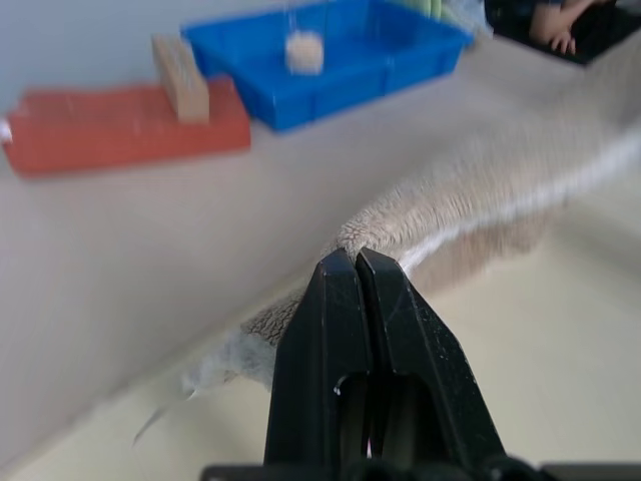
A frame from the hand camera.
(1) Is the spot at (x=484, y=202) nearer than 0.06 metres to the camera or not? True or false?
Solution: False.
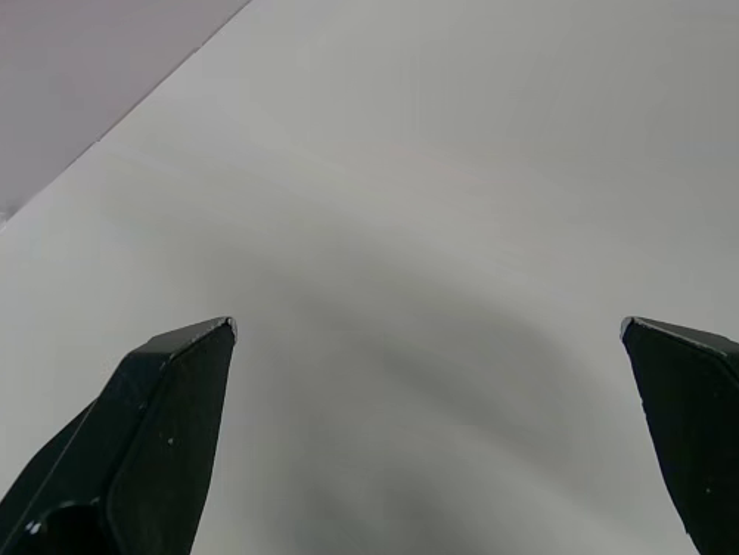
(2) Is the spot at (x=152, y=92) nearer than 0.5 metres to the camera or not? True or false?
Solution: True.
